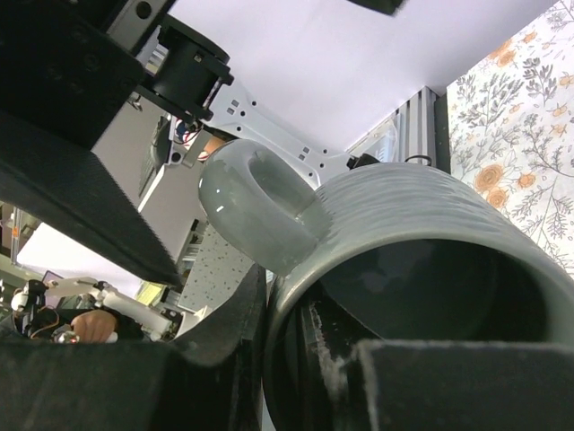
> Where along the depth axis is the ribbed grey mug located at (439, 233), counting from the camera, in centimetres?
9.3 centimetres
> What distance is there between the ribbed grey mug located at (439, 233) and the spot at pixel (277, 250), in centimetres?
4.2 centimetres
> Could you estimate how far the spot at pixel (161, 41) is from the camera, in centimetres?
41.5 centimetres
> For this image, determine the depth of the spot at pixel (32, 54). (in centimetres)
12.2 centimetres
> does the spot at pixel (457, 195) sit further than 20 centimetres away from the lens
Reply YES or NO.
NO
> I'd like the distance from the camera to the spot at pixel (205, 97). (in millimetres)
435 millimetres
